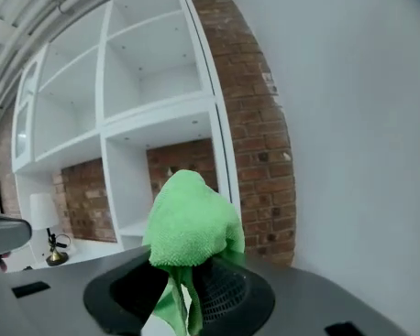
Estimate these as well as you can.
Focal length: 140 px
is the spot at (122,179) behind the spot at (295,142) depth-wise
(yes/no)
No

Work out how far the cloth at (188,217) is from the camera's viewpoint. (Unit: cm) Roughly is fine. Digits only.
8

is the spot at (203,137) nearer to camera compared to the spot at (242,163)
(yes/no)
Yes

From where this photo was taken, how far away is the spot at (263,80) (cm)? Roughly is fine. Digits only.
59

Tell me the distance from the viewpoint to the spot at (75,224). (Unit: cm) Roughly is fine. Digits only.
59

